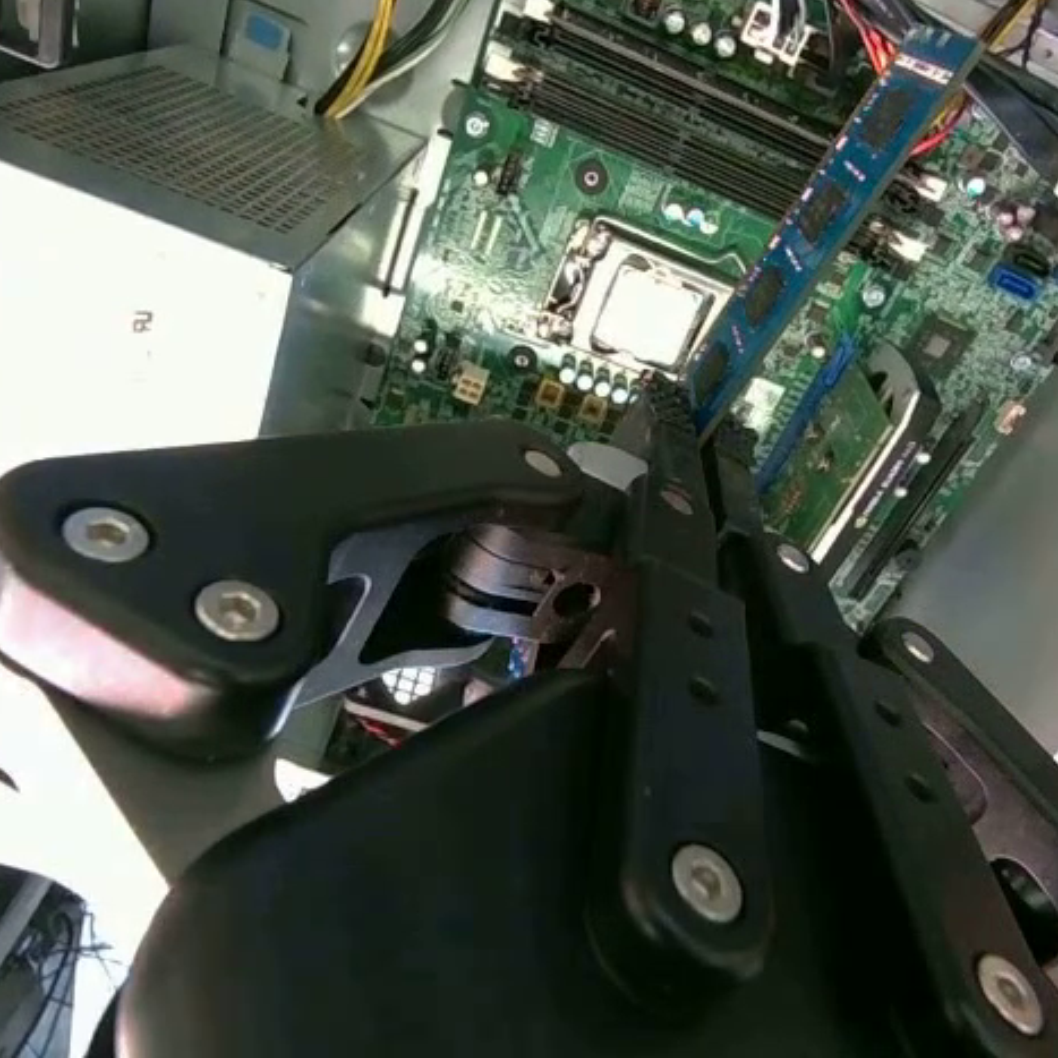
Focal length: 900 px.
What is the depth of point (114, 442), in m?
0.216
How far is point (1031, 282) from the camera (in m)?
0.323
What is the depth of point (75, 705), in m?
0.070
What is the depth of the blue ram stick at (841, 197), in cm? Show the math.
Physical size: about 7.4 cm
Opposite edges: (696, 411), (952, 34)
Apparent size = sqrt((952 - 696)^2 + (411 - 34)^2) = 456 px
Distance from the camera = focal length * physical size / apparent size = 900 * 7.4 / 456 = 14.6 cm
